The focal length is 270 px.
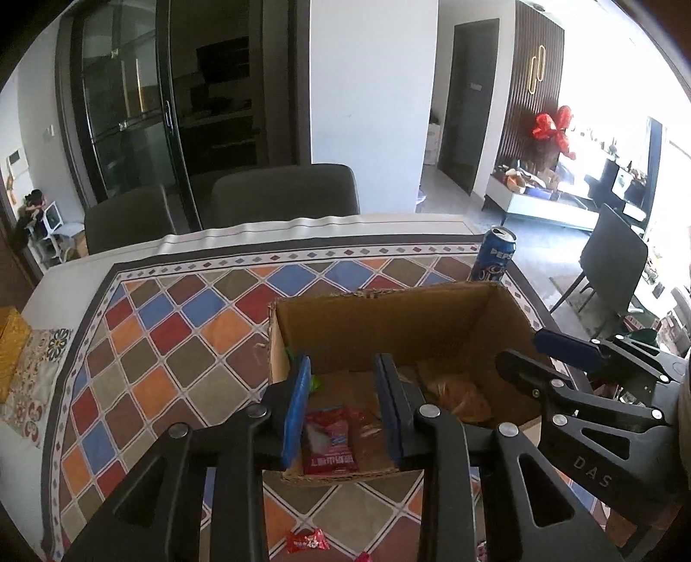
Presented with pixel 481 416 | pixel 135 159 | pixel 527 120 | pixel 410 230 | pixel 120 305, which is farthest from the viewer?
pixel 527 120

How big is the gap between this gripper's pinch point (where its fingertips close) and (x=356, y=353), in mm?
171

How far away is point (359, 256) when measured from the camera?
0.518 metres

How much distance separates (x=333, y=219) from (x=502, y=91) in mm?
2372

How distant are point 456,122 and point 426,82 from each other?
2.289 meters

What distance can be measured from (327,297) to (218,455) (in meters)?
0.173

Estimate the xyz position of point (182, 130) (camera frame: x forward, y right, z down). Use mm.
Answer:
(2312, -1924, -1967)

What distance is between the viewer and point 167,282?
0.459m

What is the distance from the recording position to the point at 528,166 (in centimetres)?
185.1

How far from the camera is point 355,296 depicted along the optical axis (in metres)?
0.231

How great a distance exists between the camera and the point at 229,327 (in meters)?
0.388

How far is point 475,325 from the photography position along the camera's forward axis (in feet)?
0.963

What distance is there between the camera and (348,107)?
3.375ft

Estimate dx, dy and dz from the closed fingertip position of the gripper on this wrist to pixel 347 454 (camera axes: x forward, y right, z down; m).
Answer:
(0.113, 0.005, 0.133)

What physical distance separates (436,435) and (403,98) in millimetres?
1389

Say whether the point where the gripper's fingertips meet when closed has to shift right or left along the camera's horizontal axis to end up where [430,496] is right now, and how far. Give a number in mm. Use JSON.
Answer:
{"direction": "right", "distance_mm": 21}

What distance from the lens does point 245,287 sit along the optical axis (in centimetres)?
45.2

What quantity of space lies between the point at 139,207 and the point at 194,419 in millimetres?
682

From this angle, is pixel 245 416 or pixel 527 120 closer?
pixel 245 416

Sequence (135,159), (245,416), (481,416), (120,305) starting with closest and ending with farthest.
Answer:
(245,416), (481,416), (120,305), (135,159)

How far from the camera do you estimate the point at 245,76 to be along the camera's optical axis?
221.9 centimetres

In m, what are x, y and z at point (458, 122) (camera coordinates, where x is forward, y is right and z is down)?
(2.607, 1.475, -2.172)

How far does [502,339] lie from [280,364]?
22.8 centimetres

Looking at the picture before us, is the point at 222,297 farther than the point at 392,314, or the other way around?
the point at 222,297

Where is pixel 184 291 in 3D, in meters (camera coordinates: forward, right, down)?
(0.441, -0.299, -0.005)

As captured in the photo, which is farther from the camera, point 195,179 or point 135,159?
point 195,179

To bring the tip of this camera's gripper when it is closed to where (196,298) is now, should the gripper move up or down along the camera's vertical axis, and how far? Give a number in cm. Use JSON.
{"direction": "up", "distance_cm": 2.6}
